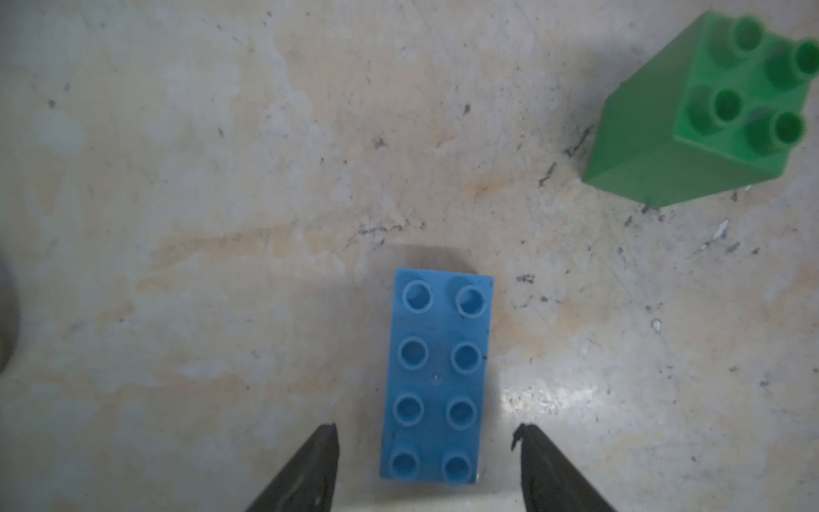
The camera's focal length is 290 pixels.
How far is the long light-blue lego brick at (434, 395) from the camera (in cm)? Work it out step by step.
True span ≈ 6.0 cm
Edges: (427, 480), (445, 272)
Span in the image = √((445 − 427)² + (480 − 272)²) = 209 px
Distance from the camera = focal length × true span / span in the image = 290 × 6.0 / 209 = 8.3 cm
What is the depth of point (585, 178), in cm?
10.8
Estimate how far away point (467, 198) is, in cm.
10.7
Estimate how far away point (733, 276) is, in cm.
11.2
